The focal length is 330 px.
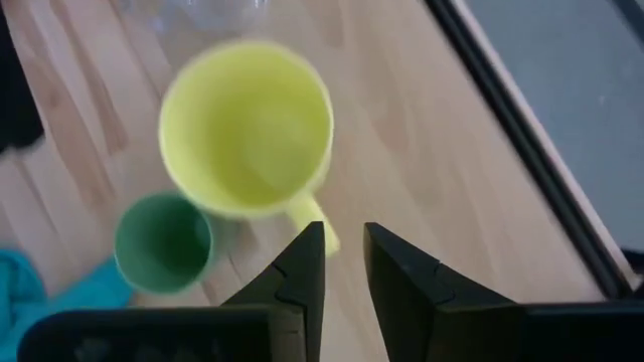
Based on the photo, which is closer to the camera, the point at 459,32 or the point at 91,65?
the point at 459,32

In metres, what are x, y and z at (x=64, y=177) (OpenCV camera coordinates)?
(-0.319, -0.005, 0.405)

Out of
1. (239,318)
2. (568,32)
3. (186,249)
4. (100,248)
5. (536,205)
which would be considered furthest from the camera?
(568,32)

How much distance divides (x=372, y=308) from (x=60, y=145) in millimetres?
426

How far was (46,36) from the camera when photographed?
42.1 centimetres

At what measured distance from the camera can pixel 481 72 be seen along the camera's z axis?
36.8cm

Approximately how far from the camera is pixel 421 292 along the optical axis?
0.066m

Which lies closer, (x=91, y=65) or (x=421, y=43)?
(x=421, y=43)

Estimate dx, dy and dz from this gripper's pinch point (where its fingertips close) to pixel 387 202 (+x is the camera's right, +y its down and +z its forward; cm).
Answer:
(3.9, -0.3, 13.4)

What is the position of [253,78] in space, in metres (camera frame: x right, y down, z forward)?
(-0.037, -0.056, 0.179)

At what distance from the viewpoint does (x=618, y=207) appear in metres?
1.114

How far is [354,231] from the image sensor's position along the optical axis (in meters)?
0.242

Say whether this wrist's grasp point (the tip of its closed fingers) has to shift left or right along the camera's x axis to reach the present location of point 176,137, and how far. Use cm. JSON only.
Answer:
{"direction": "left", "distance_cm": 8.3}

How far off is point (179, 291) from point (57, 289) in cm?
24.0

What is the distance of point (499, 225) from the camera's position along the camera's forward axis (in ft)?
0.774

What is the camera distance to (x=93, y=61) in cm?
41.7

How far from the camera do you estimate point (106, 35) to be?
1.375ft

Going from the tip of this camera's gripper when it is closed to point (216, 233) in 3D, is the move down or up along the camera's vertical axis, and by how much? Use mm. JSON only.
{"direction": "down", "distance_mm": 27}

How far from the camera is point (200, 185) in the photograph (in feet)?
0.544

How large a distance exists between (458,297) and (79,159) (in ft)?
1.567

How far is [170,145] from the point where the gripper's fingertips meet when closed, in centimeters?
10.5

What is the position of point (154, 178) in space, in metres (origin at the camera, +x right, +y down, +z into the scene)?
(-0.204, -0.004, 0.402)

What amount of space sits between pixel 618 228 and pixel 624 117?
1.272 feet

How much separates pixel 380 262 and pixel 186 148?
12.3 cm

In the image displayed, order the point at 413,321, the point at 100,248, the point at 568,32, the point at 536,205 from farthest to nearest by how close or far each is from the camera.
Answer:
the point at 568,32
the point at 100,248
the point at 536,205
the point at 413,321

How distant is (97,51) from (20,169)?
0.579 ft

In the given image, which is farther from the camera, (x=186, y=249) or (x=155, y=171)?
(x=155, y=171)
